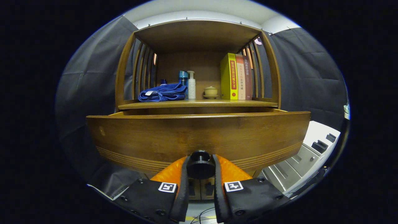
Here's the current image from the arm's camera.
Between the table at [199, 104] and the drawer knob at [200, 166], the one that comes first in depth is the drawer knob.
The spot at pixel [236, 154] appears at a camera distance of 15cm.
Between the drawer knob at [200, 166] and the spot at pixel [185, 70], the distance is 63cm.
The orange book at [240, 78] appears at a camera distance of 44cm.
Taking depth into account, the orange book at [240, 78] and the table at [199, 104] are 32cm apart.
